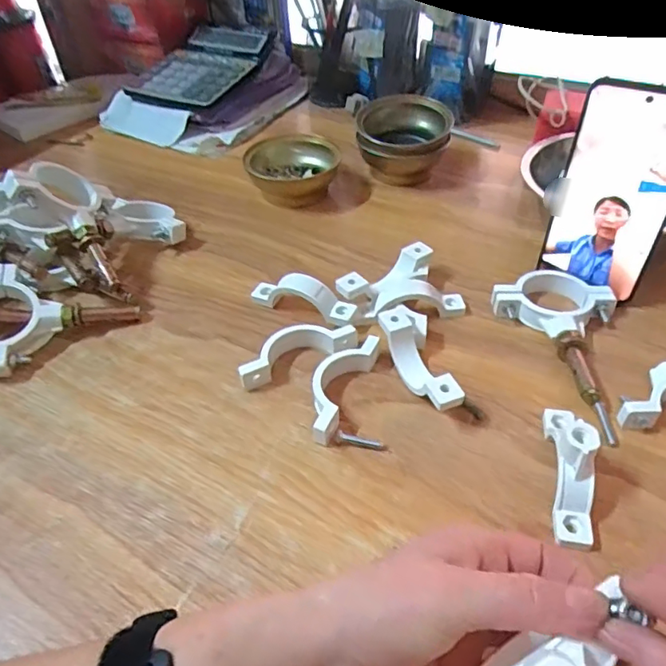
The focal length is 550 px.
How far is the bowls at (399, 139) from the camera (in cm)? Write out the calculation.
Edge pixels: (355, 138), (451, 138)
Physical size ≈ 10.0 cm
Apparent size = 451 − 355 = 96 px
Distance from the camera = focal length × physical size / apparent size = 550 × 10.0 / 96 = 57.3 cm
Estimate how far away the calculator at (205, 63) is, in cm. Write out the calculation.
Edge pixels: (122, 89), (271, 32)
Physical size ≈ 20.7 cm
Apparent size = √((271 − 122)² + (89 − 32)²) = 160 px
Distance from the camera = focal length × physical size / apparent size = 550 × 20.7 / 160 = 71.2 cm
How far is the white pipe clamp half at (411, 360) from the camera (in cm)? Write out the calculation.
Edge pixels: (392, 308), (446, 410)
Physical size ≈ 8.0 cm
Apparent size = √((446 − 392)² + (410 − 308)²) = 115 px
Distance from the camera = focal length × physical size / apparent size = 550 × 8.0 / 115 = 38.3 cm
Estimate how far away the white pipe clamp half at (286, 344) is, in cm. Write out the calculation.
Edge pixels: (238, 375), (353, 327)
Physical size ≈ 9.0 cm
Apparent size = √((353 − 238)² + (375 − 327)²) = 125 px
Distance from the camera = focal length × physical size / apparent size = 550 × 9.0 / 125 = 39.6 cm
